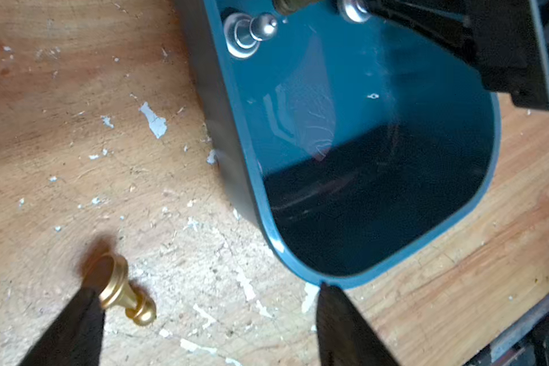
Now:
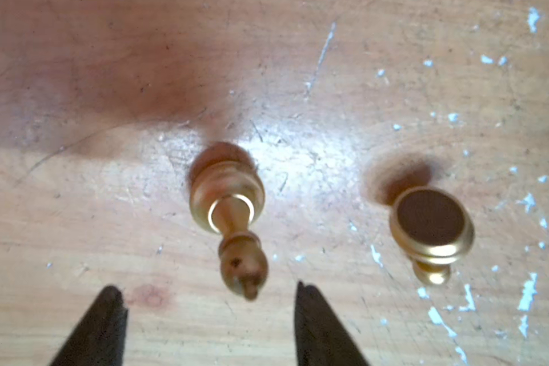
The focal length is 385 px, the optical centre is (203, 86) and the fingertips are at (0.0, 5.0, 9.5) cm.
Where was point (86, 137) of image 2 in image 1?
out of view
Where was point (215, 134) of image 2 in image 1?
out of view
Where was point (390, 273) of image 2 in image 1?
[127, 333]
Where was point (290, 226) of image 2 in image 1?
[17, 345]
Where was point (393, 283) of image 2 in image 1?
[135, 339]
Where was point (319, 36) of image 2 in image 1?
out of view
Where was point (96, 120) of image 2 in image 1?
out of view
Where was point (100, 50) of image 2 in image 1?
out of view
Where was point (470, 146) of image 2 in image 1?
[122, 211]
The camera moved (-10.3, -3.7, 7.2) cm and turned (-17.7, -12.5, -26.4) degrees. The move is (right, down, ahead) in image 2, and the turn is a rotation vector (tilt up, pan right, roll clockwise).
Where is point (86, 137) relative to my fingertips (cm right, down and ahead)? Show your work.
Same point in image 1: out of view, so can't triangulate
Estimated depth ~ 12.2 cm
Right of the camera = (x - centre x) * depth / focal length = (86 - 203) * 12.2 / 385 = -3.7 cm
Down from the camera = (y - centre y) * depth / focal length = (137 - 86) * 12.2 / 385 = 1.6 cm
From the fingertips = (right, down, depth) - fingertips = (-3.7, 1.6, 12.2) - (0.0, 5.0, 9.5) = (-3.7, -3.4, 2.7) cm
Between the fingers? no
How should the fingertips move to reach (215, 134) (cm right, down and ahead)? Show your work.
Same point in image 1: out of view, so can't triangulate
Estimated depth ~ 12.7 cm
Right of the camera = (x - centre x) * depth / focal length = (215 - 203) * 12.7 / 385 = 0.4 cm
Down from the camera = (y - centre y) * depth / focal length = (134 - 86) * 12.7 / 385 = 1.6 cm
From the fingertips = (right, down, depth) - fingertips = (0.4, 1.6, 12.7) - (0.0, 5.0, 9.5) = (0.4, -3.4, 3.2) cm
Between the fingers? no
